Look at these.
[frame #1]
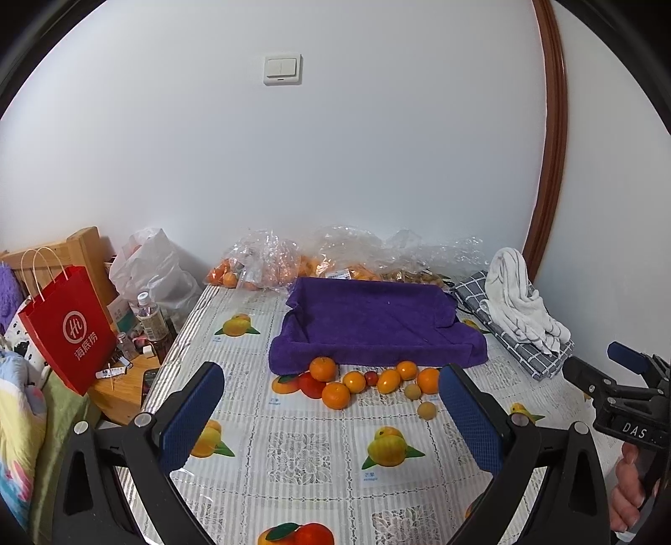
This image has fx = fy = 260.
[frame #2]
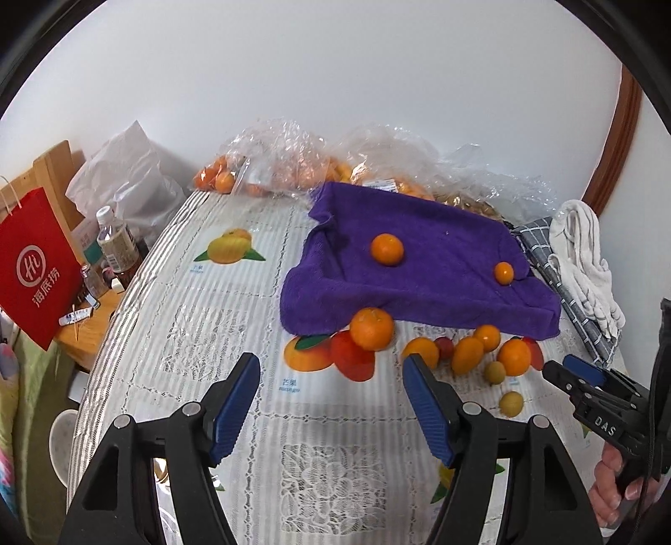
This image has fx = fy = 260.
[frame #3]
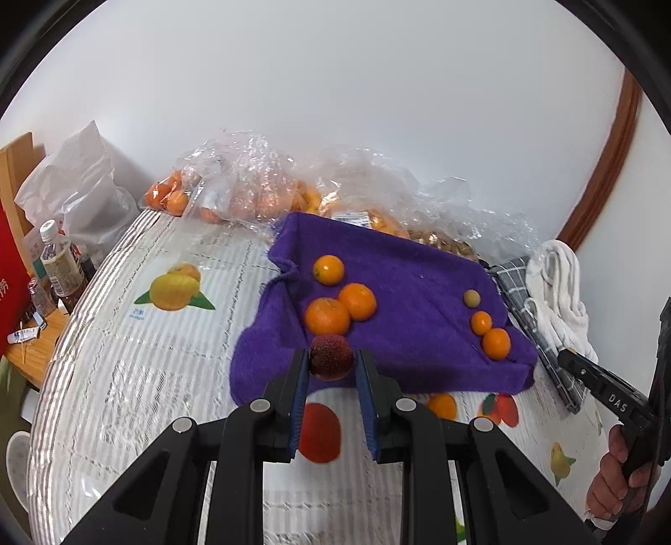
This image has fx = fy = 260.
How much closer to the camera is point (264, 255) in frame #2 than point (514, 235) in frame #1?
14.4 in
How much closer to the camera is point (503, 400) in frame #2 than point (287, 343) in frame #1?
7.6 in
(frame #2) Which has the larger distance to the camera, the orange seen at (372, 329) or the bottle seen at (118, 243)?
The bottle
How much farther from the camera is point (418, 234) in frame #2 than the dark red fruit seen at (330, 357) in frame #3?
9.6 in
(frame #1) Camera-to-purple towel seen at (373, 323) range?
Roughly 19.7 in
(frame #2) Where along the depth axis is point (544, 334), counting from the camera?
Roughly 10.3 in
